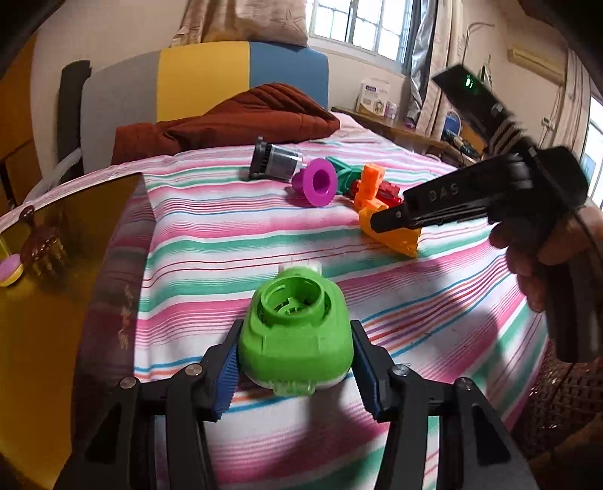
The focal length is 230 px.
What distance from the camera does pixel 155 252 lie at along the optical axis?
0.551 feet

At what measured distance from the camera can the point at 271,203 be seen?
242 mm

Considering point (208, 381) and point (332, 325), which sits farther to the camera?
point (332, 325)

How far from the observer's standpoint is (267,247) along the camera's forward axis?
188mm

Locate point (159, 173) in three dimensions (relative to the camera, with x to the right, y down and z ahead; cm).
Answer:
(-20.3, -13.2, 28.4)

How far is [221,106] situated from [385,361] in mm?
710

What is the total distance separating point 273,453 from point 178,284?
0.394ft

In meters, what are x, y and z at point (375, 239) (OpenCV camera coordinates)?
(0.078, -0.023, 0.219)

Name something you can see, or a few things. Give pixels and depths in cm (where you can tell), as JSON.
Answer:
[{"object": "gold-lined box", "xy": [57, 302]}, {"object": "brown comb", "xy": [42, 245]}, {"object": "brown quilt", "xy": [234, 121], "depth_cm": 37.0}, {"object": "wedge", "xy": [400, 238], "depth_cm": 19.7}, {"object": "pink disc", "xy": [9, 270]}]

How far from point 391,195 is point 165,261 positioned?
0.26 meters

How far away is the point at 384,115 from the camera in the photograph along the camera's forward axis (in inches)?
41.15

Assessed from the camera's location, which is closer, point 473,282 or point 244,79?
point 473,282

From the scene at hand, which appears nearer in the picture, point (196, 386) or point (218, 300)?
point (196, 386)

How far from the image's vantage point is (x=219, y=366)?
7.8 cm

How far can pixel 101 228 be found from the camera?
17.9 centimetres

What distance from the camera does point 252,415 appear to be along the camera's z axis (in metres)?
0.09

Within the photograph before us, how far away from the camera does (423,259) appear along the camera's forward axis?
0.675ft

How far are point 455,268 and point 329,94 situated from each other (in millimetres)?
1342
